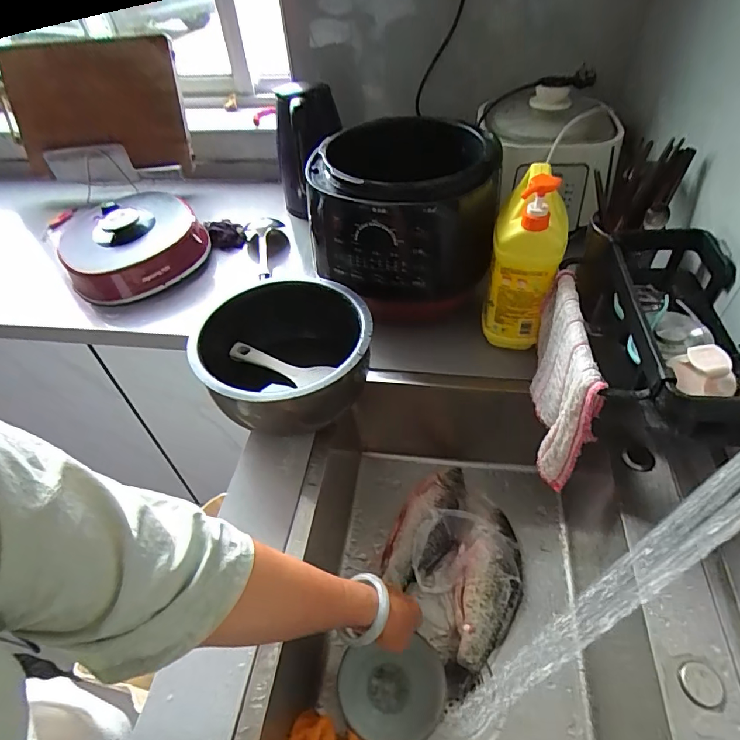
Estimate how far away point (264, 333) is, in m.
0.574
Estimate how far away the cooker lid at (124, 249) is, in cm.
93.8
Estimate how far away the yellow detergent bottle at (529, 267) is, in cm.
64.6
